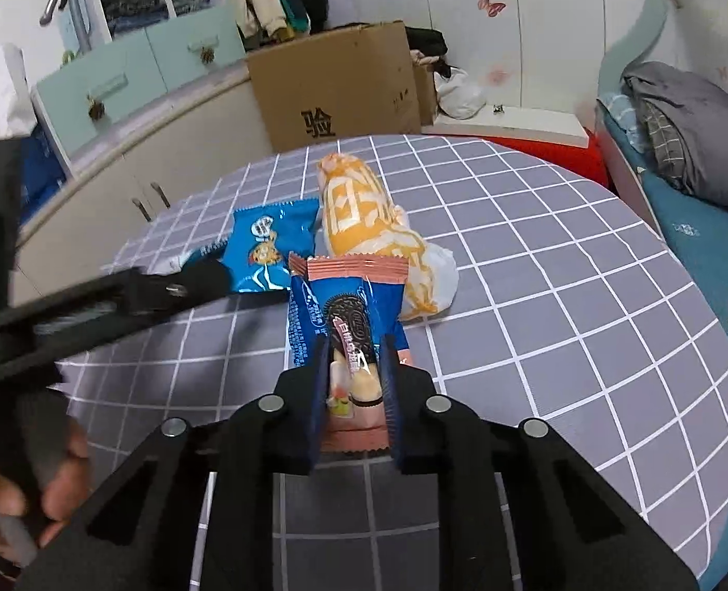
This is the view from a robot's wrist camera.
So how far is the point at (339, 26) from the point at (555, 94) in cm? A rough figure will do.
103 cm
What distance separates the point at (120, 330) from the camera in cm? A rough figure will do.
9 cm
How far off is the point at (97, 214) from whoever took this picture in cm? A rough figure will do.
55 cm
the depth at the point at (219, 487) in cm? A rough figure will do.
5 cm
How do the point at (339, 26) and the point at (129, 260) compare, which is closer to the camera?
the point at (129, 260)
